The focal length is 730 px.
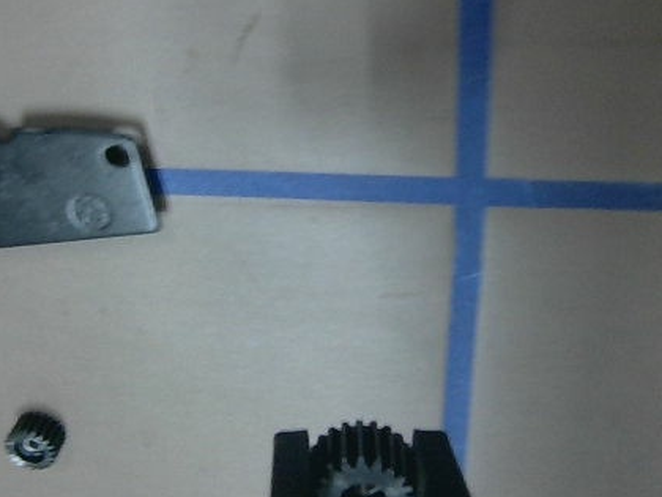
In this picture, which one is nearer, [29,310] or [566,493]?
[29,310]

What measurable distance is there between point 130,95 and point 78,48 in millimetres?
21

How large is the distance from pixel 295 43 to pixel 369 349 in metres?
0.113

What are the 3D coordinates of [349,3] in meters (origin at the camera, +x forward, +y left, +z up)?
(0.208, -0.005, 0.071)

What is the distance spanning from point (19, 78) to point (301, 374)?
14.3 centimetres

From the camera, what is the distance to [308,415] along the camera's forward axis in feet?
0.933

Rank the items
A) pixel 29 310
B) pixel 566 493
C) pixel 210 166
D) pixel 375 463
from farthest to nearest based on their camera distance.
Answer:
pixel 566 493
pixel 29 310
pixel 210 166
pixel 375 463

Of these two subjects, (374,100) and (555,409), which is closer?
(374,100)

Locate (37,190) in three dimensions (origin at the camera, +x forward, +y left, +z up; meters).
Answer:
(0.240, 0.098, 0.020)

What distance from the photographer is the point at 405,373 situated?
269 millimetres

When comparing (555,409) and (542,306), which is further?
(555,409)

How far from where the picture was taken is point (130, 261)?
0.840 ft

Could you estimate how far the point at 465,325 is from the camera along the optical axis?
25.7cm

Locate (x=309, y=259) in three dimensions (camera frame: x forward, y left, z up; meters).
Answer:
(0.249, 0.007, -0.004)

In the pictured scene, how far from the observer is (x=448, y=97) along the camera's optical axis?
0.218 metres

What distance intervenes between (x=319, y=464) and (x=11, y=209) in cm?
15.4

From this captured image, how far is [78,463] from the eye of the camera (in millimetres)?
307

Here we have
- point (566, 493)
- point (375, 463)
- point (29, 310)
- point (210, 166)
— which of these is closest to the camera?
point (375, 463)

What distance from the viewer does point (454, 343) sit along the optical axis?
0.261 m

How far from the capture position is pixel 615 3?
20.1 centimetres

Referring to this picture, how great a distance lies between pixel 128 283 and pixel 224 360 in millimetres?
46

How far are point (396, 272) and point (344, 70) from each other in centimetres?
7.1

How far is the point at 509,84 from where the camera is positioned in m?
0.214
